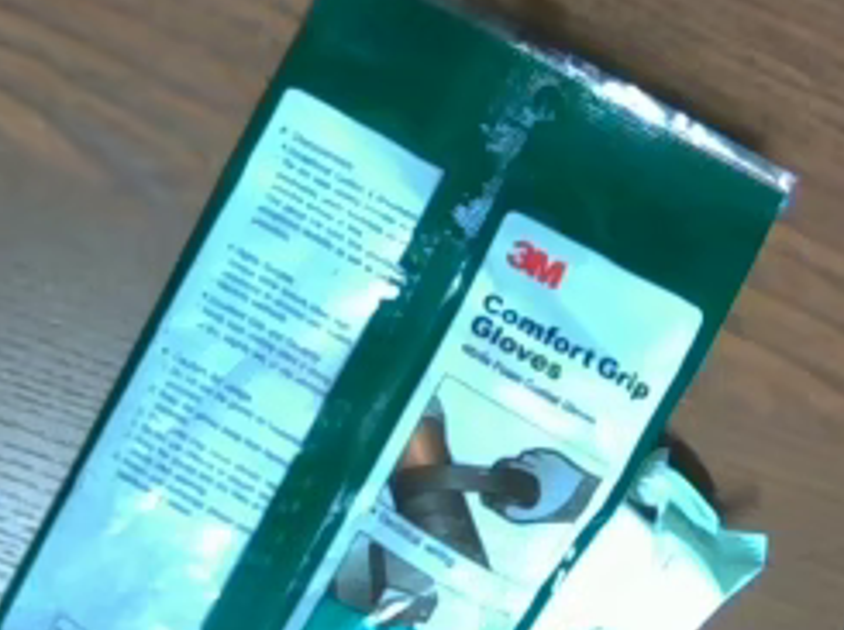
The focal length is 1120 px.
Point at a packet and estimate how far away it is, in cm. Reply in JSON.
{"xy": [473, 253], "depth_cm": 29.8}
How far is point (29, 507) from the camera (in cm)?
31.8
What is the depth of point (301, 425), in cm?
30.2
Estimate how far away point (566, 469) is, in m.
0.293
